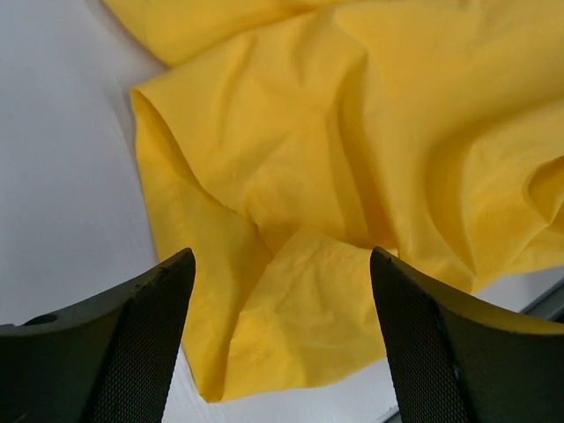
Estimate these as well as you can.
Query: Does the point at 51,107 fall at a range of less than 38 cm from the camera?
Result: Yes.
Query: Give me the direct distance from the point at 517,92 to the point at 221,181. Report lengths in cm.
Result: The distance is about 27.1 cm.
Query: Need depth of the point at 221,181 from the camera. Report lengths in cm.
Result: Around 24.1 cm.
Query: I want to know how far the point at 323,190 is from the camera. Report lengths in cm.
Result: Somewhere near 25.9 cm.
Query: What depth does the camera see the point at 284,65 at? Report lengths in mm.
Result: Somewhere near 245 mm.
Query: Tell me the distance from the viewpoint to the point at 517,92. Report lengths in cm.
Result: Depth: 30.1 cm.
